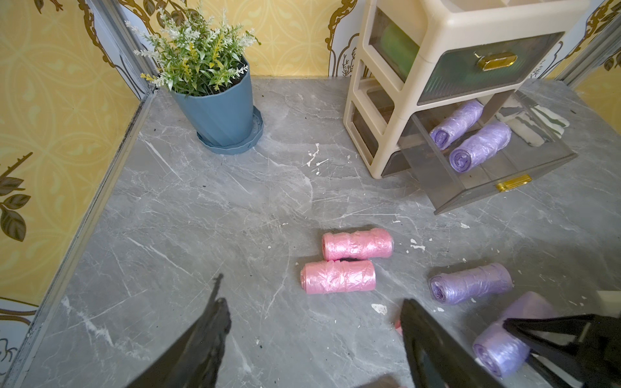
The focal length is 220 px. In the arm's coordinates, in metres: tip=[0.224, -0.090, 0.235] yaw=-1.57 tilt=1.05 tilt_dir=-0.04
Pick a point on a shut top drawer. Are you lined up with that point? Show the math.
Shut top drawer: at (400, 47)
Going straight down, the gripper lands at: (300, 331)
Error right in the image ≈ 0.115 m
Error up in the image ≈ 0.284 m
Image right, in the arm's axes = (cos(yaw), sin(yaw)) = (cos(-1.57), sin(-1.57)) = (0.001, -1.000)
Image up, in the arm's axes = (-sin(yaw), cos(yaw)) = (1.000, 0.001)
Move = error right × image right + error up × image up = 0.115 × (0.001, -1.000) + 0.284 × (1.000, 0.001) = (0.284, -0.115) m
Target = tip + move = (0.224, -0.090) + (0.284, -0.115) = (0.508, -0.205) m
Length of the move = √(0.284² + (-0.115)²) = 0.306 m
Lined up (within 0.02 m)? 0.306 ≥ 0.02, so no
